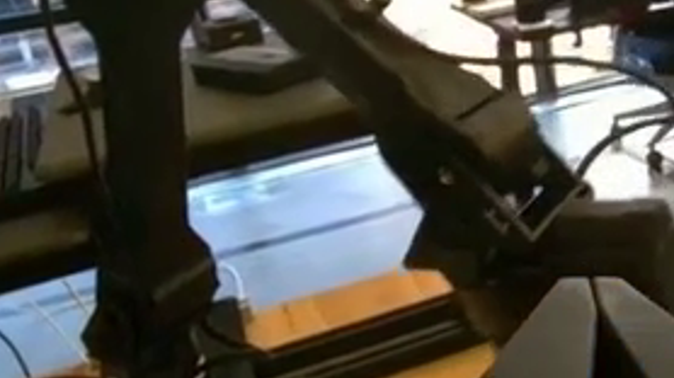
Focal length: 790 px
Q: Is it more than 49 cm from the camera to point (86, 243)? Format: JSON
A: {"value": true}
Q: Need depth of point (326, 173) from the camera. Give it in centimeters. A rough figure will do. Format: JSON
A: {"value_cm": 368}
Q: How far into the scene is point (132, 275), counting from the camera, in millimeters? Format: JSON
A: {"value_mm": 614}
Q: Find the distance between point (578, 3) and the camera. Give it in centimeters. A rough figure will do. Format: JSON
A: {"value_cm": 223}
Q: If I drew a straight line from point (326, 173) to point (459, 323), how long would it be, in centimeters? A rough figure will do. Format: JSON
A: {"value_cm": 297}
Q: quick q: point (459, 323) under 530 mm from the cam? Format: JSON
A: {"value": false}
